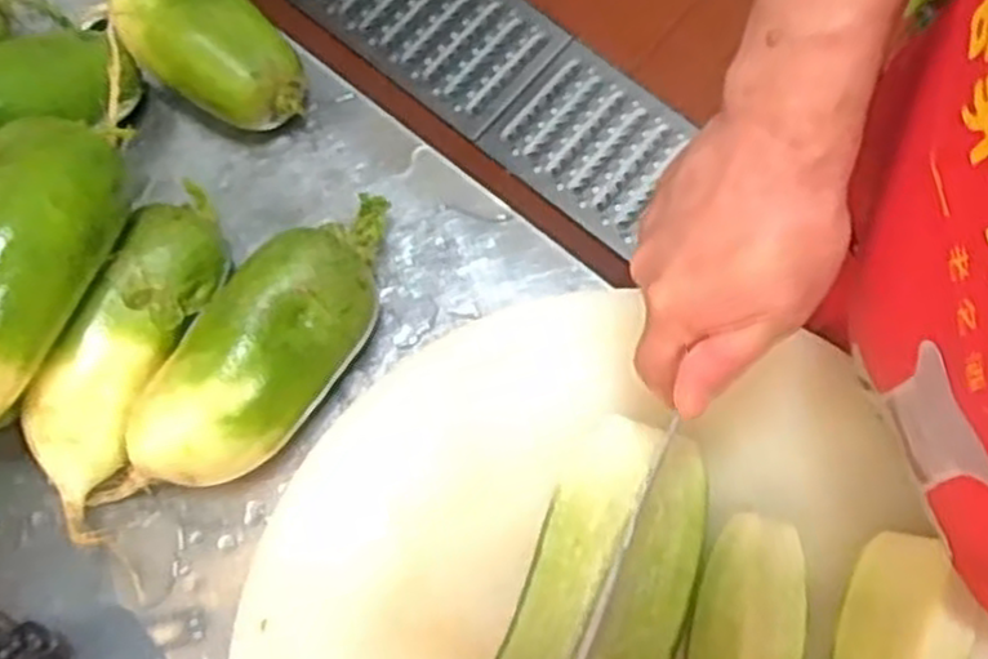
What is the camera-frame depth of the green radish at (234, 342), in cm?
55.6
